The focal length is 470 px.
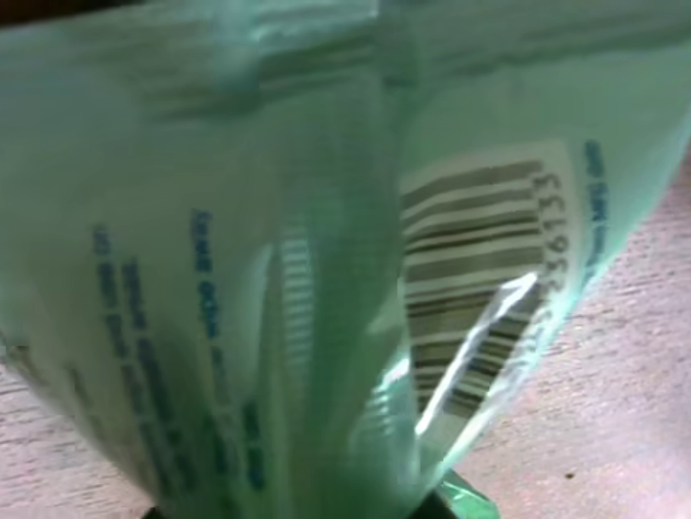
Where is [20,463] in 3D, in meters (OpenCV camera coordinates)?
(-0.070, 0.044, 0.094)

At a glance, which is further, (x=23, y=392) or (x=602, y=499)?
(x=602, y=499)

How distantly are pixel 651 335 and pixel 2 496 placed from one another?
6.50 inches

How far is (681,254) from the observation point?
0.11 m

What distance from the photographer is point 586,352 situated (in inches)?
4.97

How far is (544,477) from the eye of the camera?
0.17 meters

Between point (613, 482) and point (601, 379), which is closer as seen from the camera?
point (601, 379)

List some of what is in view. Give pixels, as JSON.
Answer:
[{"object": "teal pack", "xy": [277, 260]}]

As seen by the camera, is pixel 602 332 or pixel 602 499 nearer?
pixel 602 332

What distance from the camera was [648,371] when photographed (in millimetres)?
142

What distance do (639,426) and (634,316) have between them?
6.8 cm

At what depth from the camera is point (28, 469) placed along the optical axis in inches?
3.79

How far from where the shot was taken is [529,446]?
0.504ft

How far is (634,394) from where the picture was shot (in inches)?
5.87

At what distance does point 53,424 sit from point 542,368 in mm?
116

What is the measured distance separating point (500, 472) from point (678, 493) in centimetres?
12.9

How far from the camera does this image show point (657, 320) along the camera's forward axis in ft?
0.41

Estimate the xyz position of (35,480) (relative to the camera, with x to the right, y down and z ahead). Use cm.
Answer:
(-7.0, 5.0, 9.9)
